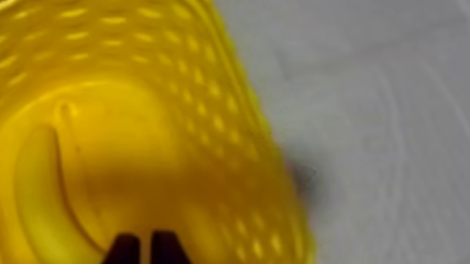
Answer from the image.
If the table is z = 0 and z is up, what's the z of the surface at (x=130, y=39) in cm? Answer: Approx. 4.3 centimeters.
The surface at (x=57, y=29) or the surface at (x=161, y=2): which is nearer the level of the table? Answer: The surface at (x=57, y=29).
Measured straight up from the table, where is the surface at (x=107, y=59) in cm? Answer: Approx. 2.0 centimeters.
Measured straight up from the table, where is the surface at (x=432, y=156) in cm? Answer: Approx. 0.0 centimeters.
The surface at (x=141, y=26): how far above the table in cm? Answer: Approx. 5.7 centimeters.
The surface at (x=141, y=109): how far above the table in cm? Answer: Approx. 0.0 centimeters.
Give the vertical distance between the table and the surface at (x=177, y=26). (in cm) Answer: Approx. 6.9 centimeters.
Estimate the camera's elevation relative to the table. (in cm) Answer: Approx. 31.7 centimeters.
